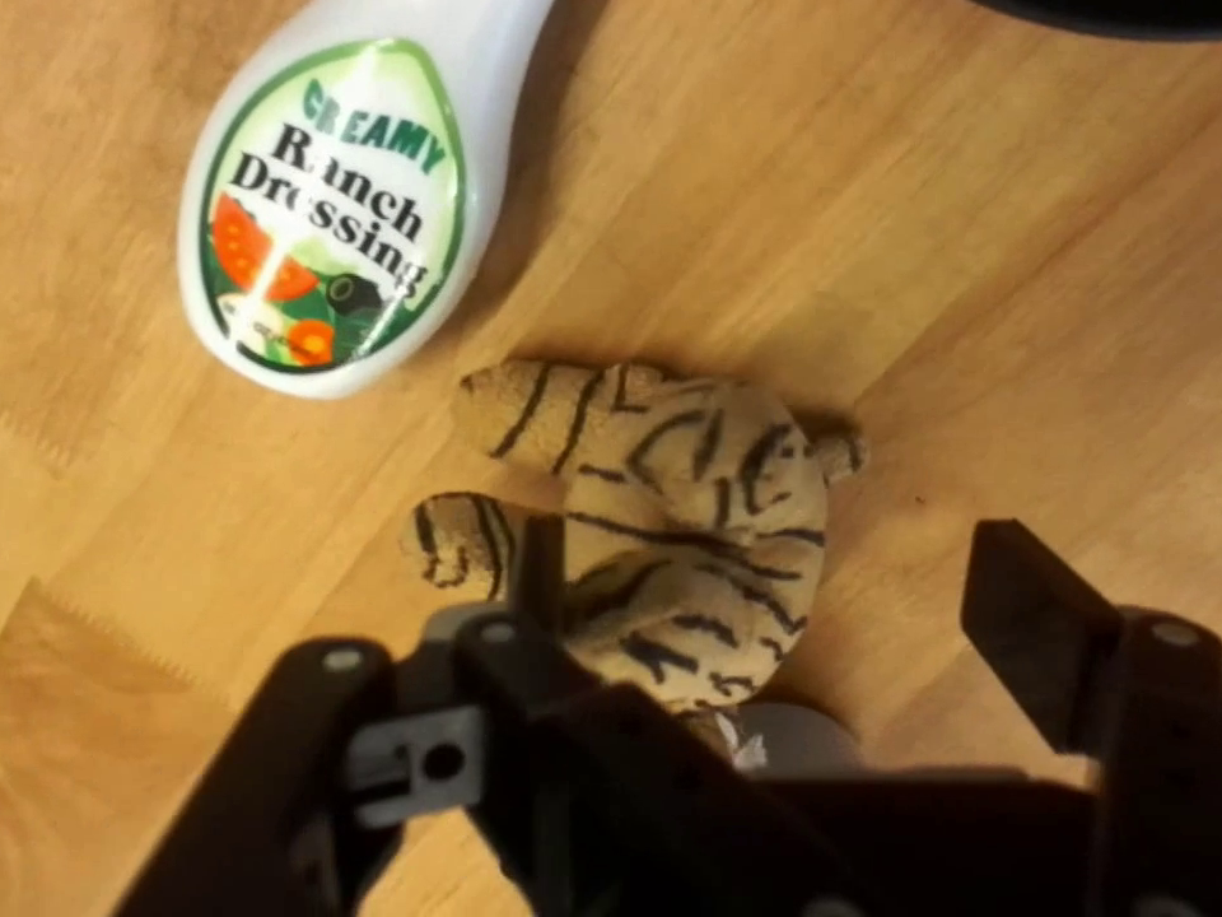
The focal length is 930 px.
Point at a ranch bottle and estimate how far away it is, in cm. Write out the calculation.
Location: (335, 210)
Opposite edges: (200, 140), (496, 217)
Size in pixels = sqrt((496 - 200)**2 + (217 - 140)**2) = 306 px
Physical size ~ 6.1 cm
Distance = focal length * physical size / size in pixels = 930 * 6.1 / 306 = 18.5 cm
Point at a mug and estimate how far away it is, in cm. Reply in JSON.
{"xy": [800, 739], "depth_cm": 25.8}
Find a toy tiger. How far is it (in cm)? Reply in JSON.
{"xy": [698, 497], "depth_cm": 19.1}
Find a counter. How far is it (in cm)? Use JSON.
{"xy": [1111, 357], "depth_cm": 22.5}
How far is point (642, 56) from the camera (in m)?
0.207
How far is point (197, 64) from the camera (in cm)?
21.8
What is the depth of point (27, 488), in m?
0.277
